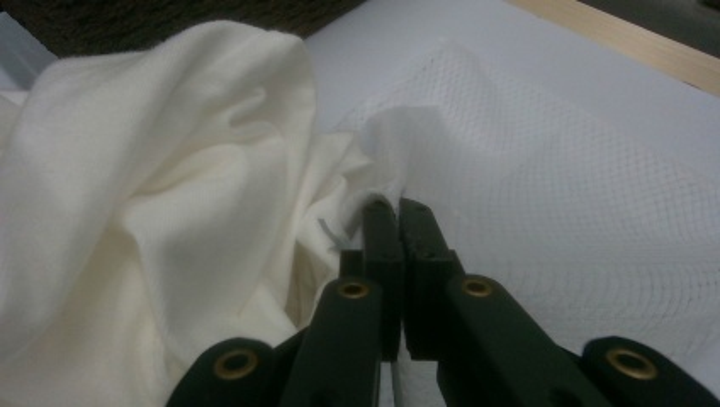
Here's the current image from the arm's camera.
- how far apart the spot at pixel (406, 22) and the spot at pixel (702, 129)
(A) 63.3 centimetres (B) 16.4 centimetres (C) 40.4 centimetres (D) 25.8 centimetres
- D
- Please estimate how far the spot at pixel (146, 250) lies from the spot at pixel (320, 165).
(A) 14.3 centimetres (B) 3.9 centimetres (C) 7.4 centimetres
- C
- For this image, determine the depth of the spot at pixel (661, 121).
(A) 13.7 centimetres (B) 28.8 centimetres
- B
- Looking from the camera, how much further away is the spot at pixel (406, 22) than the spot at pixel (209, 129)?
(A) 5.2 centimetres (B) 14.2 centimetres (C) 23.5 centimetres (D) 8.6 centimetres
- C
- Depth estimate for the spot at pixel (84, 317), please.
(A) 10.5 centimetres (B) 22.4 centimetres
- A
